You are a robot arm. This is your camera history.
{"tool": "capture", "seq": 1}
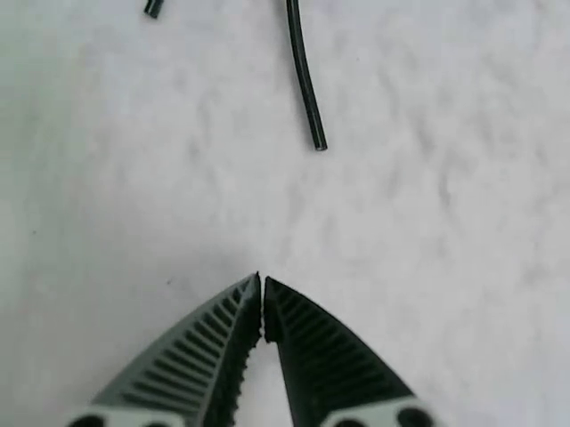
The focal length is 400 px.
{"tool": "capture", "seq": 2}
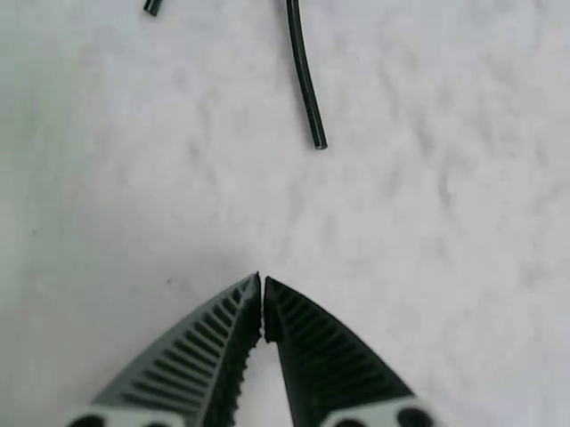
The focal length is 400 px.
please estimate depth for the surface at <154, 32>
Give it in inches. 6.8 inches
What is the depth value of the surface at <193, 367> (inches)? 3.6 inches
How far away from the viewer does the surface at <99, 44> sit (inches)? 6.8 inches
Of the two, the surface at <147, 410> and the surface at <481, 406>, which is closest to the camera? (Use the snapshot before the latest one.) the surface at <147, 410>
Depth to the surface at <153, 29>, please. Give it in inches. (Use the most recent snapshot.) 6.8 inches
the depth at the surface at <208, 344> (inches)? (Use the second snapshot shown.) 3.8 inches
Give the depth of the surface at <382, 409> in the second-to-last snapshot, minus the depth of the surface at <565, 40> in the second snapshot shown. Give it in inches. -3.9 inches
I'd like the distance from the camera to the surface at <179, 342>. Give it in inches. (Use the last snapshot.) 3.8 inches
